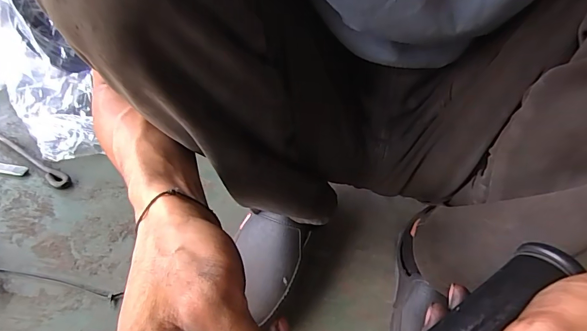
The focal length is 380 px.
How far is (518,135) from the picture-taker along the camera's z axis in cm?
25.5

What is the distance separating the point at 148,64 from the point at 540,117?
0.223 metres

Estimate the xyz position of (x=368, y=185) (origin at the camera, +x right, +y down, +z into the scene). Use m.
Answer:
(0.090, 0.024, 0.472)

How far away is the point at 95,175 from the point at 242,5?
0.502 m

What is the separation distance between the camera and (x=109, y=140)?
1.052 ft

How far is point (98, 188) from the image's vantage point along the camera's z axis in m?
0.582

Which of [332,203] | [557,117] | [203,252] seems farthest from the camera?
[332,203]

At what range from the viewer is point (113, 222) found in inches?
21.16

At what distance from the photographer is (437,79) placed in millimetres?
356

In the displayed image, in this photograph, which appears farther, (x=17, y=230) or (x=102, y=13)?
(x=17, y=230)

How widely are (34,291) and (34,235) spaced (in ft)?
0.316

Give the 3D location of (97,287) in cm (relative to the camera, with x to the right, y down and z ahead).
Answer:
(-24.7, 15.4, 45.8)

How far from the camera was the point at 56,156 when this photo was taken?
0.618 metres

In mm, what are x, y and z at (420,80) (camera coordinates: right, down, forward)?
(116, -78, 364)

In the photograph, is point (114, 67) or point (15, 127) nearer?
point (114, 67)

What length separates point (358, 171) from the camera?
1.473 feet

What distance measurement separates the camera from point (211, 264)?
0.160 metres

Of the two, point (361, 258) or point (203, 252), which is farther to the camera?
point (361, 258)

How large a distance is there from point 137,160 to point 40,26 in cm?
64.4

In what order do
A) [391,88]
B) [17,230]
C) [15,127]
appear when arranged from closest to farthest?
[391,88], [17,230], [15,127]

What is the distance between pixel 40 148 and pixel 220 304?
625mm

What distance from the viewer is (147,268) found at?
16.8cm

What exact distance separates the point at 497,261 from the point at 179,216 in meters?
0.239
